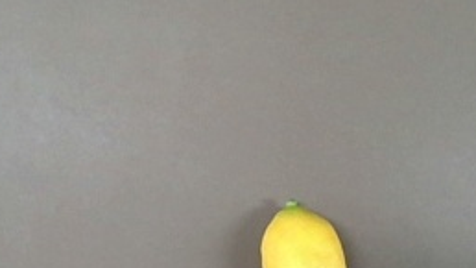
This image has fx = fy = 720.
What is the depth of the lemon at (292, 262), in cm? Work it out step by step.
Physical size ≈ 6.2 cm
Opposite edges: (262, 265), (344, 258)
Size in pixels = √((344 - 262)² + (265 - 258)²) = 82 px
Depth = focal length · physical size / size in pixels = 720 · 6.2 / 82 = 54.4 cm
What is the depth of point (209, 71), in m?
0.581
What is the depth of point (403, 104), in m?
0.582
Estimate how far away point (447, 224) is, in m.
0.587
